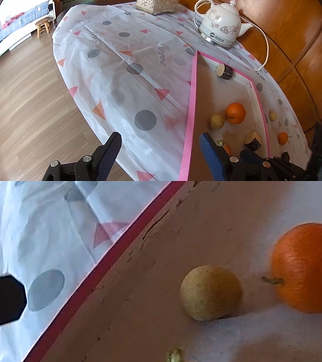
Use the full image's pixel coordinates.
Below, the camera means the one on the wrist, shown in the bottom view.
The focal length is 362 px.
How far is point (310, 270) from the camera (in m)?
0.137
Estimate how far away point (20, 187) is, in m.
0.297
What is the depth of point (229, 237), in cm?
19.9
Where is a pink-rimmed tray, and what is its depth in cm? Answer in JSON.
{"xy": [129, 237], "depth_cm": 17.6}
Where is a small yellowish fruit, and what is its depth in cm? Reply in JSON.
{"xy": [210, 292], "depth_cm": 15.3}
